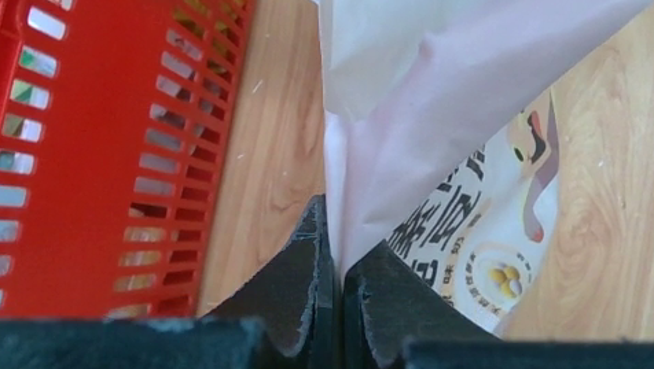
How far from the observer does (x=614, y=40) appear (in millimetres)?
359

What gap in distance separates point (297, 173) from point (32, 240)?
0.195 meters

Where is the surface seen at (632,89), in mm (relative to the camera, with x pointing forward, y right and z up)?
(353, 187, 58)

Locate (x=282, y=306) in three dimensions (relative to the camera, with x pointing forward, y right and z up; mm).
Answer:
(86, -6, -17)

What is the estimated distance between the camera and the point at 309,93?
17.27 inches

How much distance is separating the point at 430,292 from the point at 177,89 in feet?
1.036

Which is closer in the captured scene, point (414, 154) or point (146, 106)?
point (414, 154)

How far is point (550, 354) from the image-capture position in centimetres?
3.4

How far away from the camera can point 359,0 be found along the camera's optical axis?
12.1 cm

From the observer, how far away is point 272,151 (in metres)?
0.446

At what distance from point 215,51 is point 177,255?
144 millimetres

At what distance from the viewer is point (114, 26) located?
1.019 ft

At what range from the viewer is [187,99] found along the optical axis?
0.393 metres

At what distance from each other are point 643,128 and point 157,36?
0.968 feet

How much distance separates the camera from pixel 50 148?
283mm

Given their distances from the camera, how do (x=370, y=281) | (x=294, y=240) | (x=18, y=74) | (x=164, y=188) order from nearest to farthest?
(x=370, y=281) → (x=294, y=240) → (x=18, y=74) → (x=164, y=188)

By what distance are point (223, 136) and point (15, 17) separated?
209 millimetres

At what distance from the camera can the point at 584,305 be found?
0.352 m

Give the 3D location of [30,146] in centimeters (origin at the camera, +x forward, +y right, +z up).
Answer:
(27.1, -13.4, 1.8)

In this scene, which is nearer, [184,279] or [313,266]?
[313,266]

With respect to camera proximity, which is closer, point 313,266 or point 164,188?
point 313,266

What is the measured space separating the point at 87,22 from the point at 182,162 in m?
0.124

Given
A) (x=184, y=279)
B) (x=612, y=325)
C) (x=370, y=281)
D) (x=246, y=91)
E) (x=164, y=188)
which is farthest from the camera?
(x=246, y=91)
